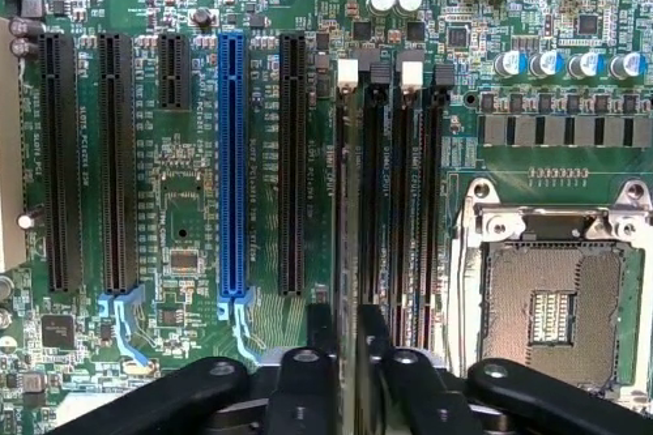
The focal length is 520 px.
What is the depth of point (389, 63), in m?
0.182
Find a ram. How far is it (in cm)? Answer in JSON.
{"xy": [346, 246], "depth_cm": 18.6}
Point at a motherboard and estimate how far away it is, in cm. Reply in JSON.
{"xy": [190, 234], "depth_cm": 18.9}
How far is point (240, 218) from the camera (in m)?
0.180
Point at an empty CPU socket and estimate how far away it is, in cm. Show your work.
Pixel: (555, 314)
Edge pixels: (486, 303), (614, 317)
Apparent span = √((614 - 486)² + (317 - 303)²) = 129 px
Real span ≈ 4.9 cm
Distance from the camera = focal length × real span / apparent span = 520 × 4.9 / 129 = 19.8 cm
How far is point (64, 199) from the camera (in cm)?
18.1
